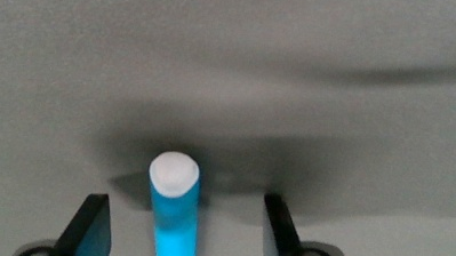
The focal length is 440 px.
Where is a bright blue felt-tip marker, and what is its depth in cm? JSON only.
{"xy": [174, 170], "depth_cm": 12.7}
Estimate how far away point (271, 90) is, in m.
0.11
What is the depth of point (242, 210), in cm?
15.0
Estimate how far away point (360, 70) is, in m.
0.10
